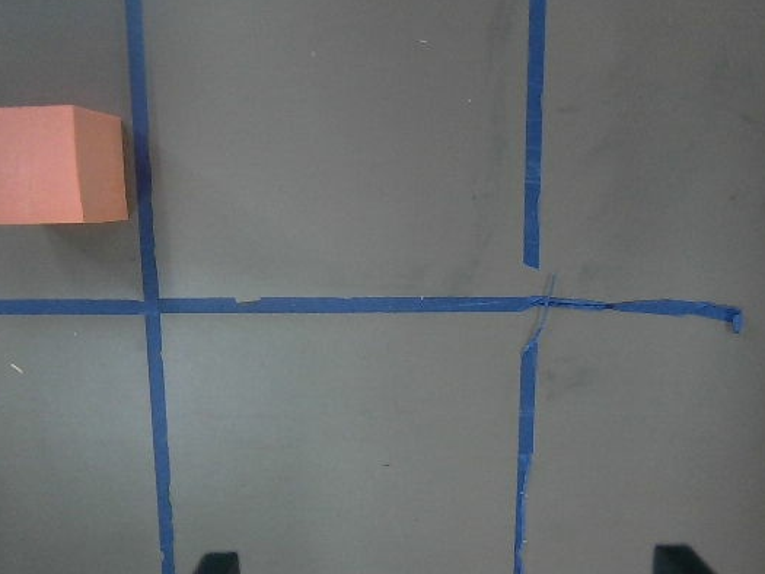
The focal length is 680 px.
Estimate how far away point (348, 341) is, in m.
0.446
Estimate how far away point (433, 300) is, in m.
0.440
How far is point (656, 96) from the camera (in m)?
0.415
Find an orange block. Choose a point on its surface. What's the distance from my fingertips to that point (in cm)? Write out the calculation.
Where the fingertips would meet: pixel (442, 564), depth ≈ 16.0 cm
Orange block: pixel (47, 163), depth ≈ 37.0 cm
Forward = object depth - fingertip depth = 37.0 - 16.0 = 21.0 cm
Right of the fingertips ≈ -20.0 cm
Down from the fingertips ≈ -14.4 cm
Straight-line distance = sqrt(forward^2 + right^2 + down^2) = sqrt(21.0^2 + (-20.0)^2 + (-14.4)^2) = 32.4 cm
